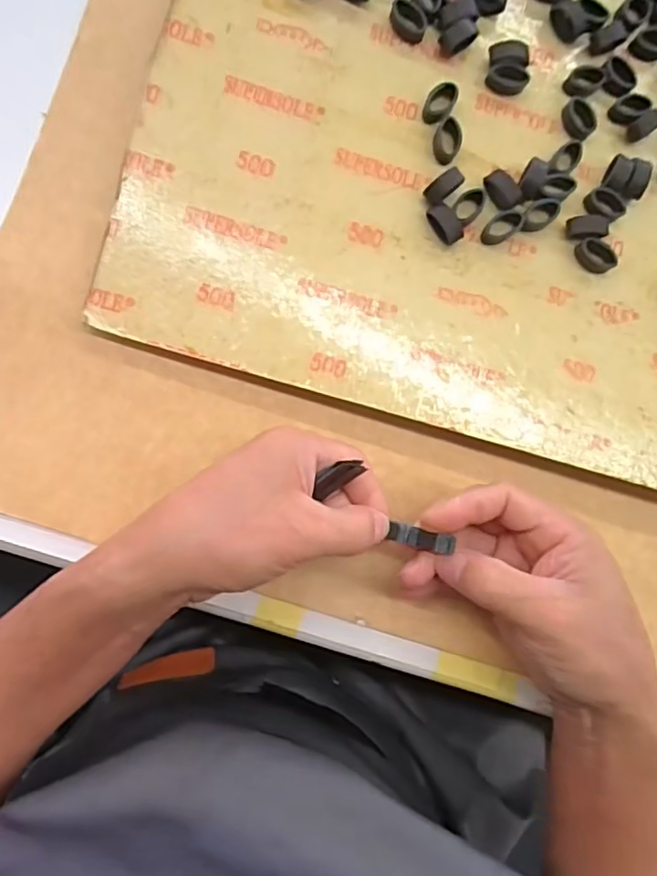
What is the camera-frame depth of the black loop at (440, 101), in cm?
32.1
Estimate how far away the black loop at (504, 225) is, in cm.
32.3
